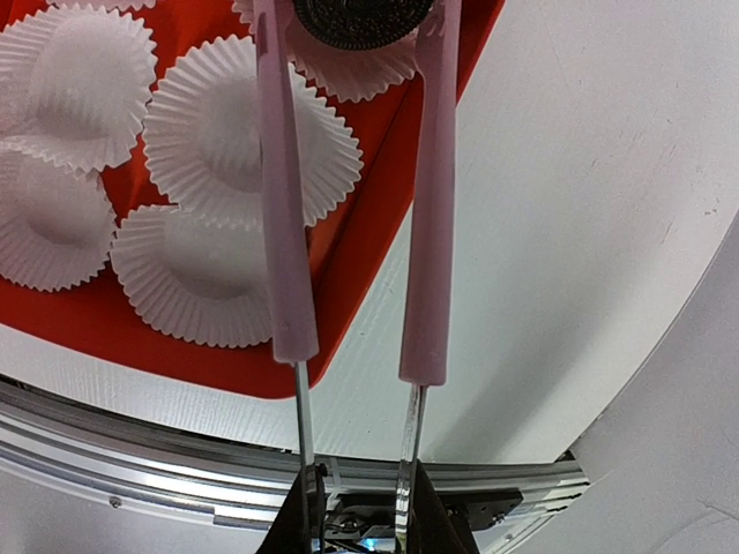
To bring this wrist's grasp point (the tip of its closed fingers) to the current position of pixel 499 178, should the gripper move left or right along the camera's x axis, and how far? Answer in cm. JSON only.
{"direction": "right", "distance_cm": 6.9}

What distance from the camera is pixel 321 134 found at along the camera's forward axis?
137mm

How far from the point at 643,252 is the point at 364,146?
0.21 meters

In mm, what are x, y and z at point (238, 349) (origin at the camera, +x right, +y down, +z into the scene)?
(-55, 32, 171)

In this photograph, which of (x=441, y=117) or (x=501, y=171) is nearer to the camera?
(x=441, y=117)

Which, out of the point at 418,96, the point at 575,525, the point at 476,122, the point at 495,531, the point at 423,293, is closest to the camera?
the point at 423,293

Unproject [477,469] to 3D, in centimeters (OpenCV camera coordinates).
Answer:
(10.8, 17.8, 32.9)

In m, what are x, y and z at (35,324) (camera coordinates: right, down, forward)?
(-0.131, 0.019, 0.121)

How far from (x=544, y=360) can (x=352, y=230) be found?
0.19 metres

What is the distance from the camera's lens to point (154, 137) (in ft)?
0.40

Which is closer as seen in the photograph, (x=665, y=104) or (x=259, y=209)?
(x=259, y=209)

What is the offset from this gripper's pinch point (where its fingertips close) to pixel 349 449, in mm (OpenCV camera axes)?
(-8, 74, 179)

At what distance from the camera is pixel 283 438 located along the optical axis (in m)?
0.25

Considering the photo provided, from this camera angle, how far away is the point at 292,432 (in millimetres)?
251

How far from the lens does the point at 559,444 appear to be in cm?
33.9

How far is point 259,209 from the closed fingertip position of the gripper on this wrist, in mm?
103

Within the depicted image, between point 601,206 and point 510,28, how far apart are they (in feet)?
0.38

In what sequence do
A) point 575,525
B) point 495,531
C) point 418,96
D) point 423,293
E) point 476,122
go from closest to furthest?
point 423,293, point 418,96, point 476,122, point 575,525, point 495,531

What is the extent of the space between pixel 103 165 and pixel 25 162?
0.193 feet

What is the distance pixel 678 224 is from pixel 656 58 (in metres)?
0.12

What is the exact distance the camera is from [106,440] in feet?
0.72

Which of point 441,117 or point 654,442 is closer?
point 441,117

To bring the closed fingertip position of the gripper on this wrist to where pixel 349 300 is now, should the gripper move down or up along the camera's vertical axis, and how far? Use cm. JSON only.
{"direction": "up", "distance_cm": 4.4}

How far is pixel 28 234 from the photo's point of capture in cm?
14.4

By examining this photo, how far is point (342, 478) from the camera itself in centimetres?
28.2

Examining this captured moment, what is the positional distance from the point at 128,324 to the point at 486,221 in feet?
0.58

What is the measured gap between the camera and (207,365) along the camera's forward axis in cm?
15.5
